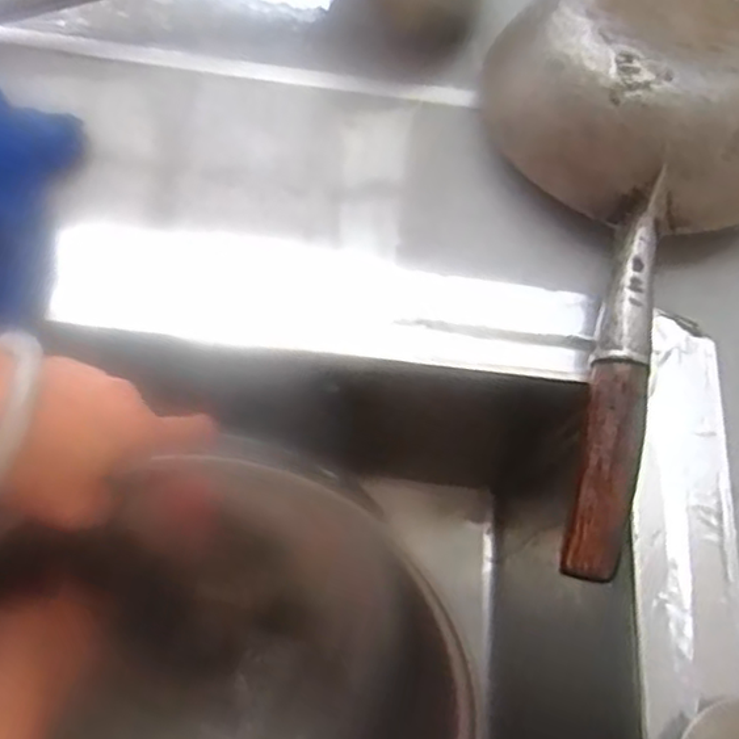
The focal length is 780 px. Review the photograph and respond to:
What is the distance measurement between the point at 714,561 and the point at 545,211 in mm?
219

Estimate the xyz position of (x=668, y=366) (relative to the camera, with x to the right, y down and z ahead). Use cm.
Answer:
(16.8, -0.1, 46.1)

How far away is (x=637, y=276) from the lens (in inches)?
17.58

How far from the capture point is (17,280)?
1.344 feet

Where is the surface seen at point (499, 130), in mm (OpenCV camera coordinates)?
(75, -141, 471)

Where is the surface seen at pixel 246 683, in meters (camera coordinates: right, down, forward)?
(-0.084, 0.211, 0.513)

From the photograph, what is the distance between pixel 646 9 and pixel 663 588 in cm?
31.9

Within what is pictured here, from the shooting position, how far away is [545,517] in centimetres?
61.2

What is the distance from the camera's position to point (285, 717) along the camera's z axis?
51.6 cm

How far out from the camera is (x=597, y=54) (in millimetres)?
440

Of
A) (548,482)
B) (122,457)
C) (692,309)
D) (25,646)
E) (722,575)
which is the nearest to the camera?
(122,457)

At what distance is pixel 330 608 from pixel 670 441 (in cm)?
23.4

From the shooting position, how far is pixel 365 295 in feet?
1.480

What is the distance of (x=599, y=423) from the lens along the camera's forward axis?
0.424 metres

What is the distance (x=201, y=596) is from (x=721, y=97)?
0.423m

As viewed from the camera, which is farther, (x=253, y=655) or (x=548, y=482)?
(x=548, y=482)

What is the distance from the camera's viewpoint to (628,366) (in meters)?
0.429

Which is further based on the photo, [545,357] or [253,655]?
[253,655]

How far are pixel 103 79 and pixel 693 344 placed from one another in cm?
39.4

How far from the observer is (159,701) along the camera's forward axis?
50.5cm

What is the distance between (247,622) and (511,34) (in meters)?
0.405

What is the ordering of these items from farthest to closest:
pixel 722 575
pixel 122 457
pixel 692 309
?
pixel 692 309 → pixel 722 575 → pixel 122 457

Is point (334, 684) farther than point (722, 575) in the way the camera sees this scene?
Yes
